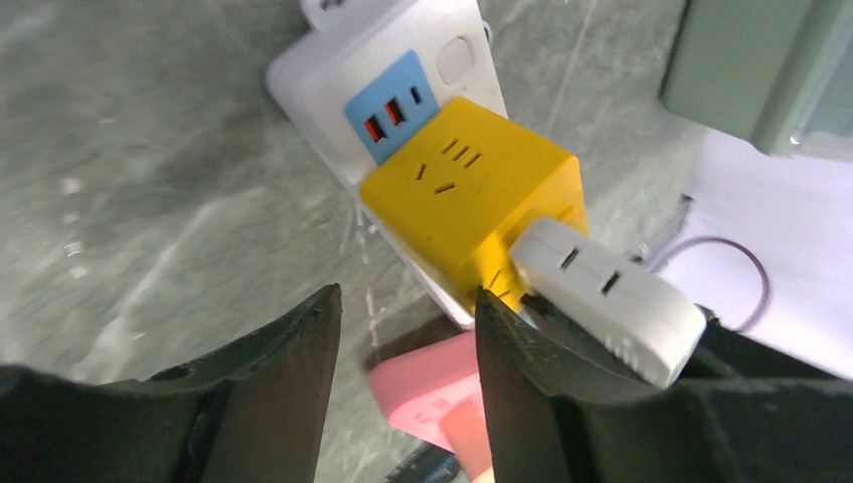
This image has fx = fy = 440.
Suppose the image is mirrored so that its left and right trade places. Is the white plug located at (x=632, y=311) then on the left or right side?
left

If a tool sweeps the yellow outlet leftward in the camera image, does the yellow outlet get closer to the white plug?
no

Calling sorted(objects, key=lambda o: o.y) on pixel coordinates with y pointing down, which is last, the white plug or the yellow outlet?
the white plug

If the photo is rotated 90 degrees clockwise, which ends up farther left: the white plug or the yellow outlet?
the white plug

